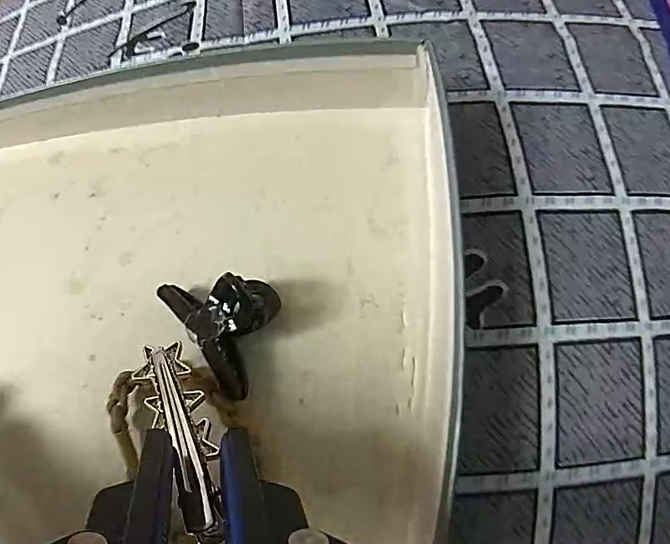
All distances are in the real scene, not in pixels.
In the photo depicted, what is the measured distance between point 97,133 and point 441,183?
0.465 ft

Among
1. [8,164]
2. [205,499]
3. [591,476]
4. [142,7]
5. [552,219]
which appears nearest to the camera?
[205,499]

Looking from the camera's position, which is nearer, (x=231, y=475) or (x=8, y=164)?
(x=231, y=475)

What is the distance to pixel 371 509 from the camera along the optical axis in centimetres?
14.0

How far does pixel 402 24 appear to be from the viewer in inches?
7.55

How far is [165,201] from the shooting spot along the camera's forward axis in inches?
7.00

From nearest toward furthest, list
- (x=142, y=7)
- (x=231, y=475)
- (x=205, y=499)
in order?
(x=231, y=475) → (x=205, y=499) → (x=142, y=7)

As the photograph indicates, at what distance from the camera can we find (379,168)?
0.172 meters

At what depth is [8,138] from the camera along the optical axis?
0.193 meters

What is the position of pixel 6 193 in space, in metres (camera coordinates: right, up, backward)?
(-0.142, 0.038, -0.192)

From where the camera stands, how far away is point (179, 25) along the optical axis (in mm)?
208

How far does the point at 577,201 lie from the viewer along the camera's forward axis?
0.535ft

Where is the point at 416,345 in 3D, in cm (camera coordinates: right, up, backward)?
(2.5, -2.1, -15.3)

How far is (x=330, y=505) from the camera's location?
0.463 ft

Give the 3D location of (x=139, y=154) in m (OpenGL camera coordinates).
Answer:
(-0.073, 0.047, -0.186)

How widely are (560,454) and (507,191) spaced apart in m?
0.084

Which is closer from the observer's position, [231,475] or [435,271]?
[231,475]

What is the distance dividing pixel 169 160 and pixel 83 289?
0.192 ft

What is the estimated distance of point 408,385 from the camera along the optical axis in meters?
0.150

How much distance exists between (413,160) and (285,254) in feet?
0.178

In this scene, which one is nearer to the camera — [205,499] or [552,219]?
[205,499]

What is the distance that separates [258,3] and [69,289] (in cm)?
14.7

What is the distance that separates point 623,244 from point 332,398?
0.368 feet
